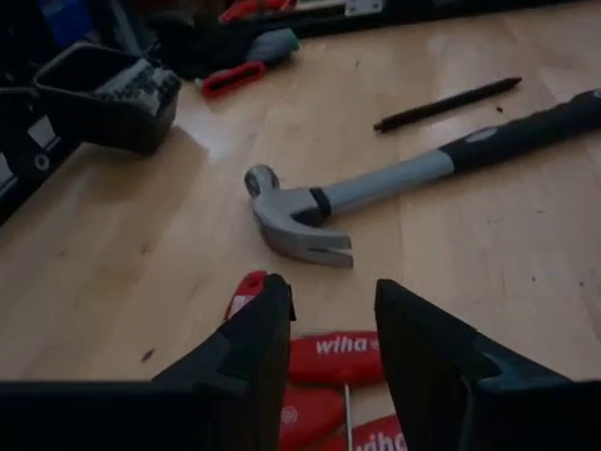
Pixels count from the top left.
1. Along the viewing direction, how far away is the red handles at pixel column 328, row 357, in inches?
7.7 in
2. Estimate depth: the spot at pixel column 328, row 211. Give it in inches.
10.8 in
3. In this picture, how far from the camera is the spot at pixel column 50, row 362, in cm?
23.6 cm
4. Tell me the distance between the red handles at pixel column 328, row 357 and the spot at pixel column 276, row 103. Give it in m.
0.313 m
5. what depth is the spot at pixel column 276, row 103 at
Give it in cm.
43.7 cm
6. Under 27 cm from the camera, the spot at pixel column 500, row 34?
No
